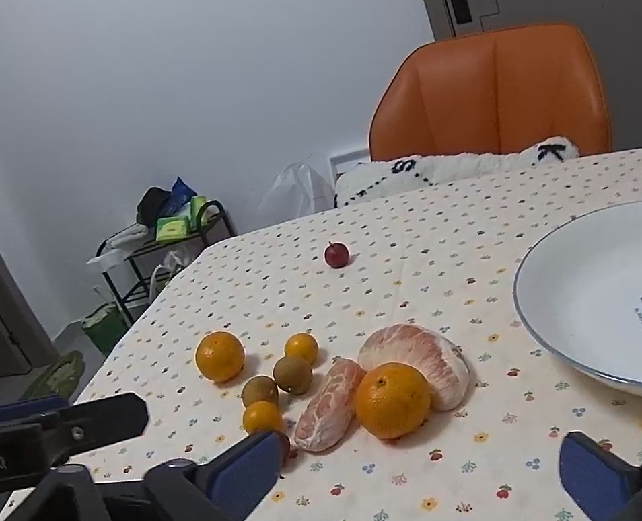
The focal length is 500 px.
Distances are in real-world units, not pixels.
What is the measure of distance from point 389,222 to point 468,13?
4.292 ft

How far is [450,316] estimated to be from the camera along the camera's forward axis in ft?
1.15

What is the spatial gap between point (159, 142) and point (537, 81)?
165.5 cm

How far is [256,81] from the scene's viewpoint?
1.81m

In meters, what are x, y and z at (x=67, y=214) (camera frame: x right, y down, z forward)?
(-1.302, -0.262, 2.334)

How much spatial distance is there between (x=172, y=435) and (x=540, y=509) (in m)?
0.26

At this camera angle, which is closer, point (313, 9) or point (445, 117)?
point (445, 117)

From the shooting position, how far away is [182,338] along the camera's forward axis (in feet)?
1.58

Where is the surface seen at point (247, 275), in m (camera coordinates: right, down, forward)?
(-0.082, 0.016, 0.561)

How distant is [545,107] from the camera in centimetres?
75.2

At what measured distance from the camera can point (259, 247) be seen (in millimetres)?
632

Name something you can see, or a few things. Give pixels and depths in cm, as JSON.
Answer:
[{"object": "white blue-rimmed plate", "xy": [546, 302], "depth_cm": 28.4}, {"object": "orange", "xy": [392, 400], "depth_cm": 25.1}, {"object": "small dark red fruit", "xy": [336, 253], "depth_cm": 48.6}]

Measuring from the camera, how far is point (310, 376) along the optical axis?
1.097 ft

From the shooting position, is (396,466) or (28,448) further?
(396,466)

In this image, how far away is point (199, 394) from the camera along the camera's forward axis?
382 mm

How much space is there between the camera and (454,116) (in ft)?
2.92

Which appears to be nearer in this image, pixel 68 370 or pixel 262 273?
pixel 262 273

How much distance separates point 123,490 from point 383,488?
0.598 feet
